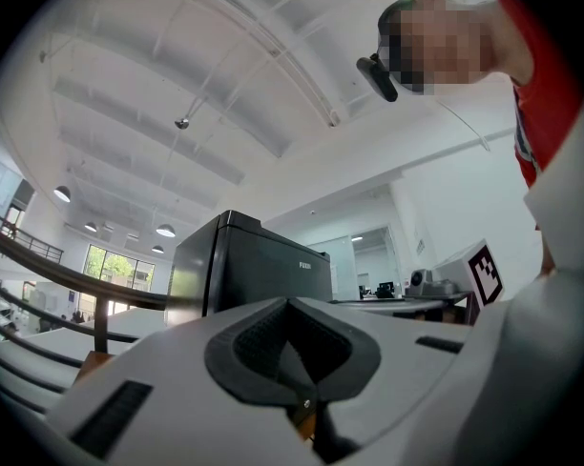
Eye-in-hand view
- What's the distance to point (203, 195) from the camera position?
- 4.00 meters
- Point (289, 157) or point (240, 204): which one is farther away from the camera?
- point (240, 204)
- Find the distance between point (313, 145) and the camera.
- 2.20 meters
